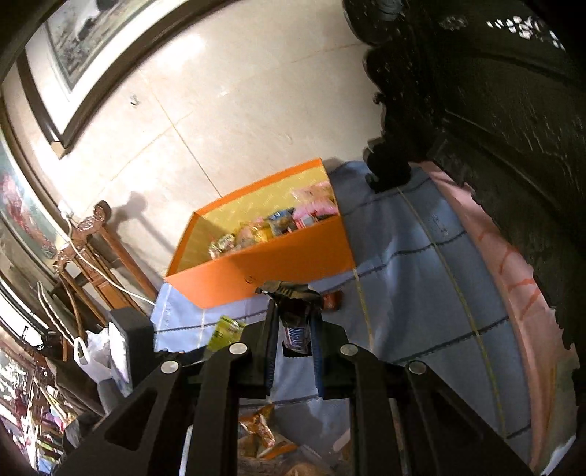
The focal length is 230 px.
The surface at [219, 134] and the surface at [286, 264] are 337 mm apart.
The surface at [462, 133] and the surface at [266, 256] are 402 mm apart.
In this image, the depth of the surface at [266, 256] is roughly 321 mm.
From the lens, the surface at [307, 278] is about 360 mm away.
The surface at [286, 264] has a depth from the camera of 332 mm.
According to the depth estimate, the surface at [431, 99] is 298 mm from the camera.
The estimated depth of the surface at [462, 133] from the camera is 275 mm.
